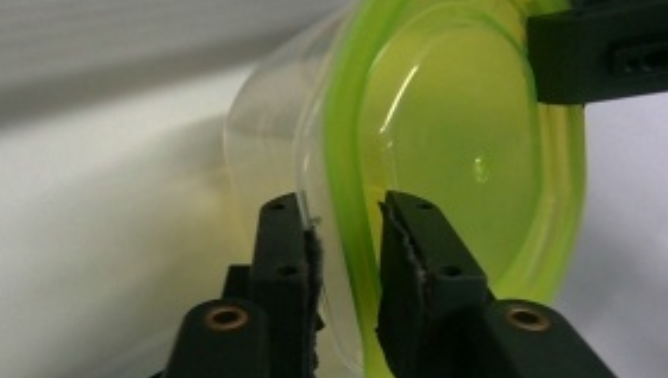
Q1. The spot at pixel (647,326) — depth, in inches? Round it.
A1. Approximately 9 inches

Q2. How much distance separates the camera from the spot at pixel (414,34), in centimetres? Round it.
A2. Approximately 12 centimetres

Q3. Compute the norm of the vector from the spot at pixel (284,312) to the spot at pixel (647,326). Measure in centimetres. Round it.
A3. Approximately 21 centimetres

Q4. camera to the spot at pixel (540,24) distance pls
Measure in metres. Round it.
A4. Approximately 0.13 metres

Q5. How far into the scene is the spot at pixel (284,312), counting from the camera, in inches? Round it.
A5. Approximately 3 inches

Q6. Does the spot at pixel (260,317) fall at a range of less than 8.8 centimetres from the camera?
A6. Yes

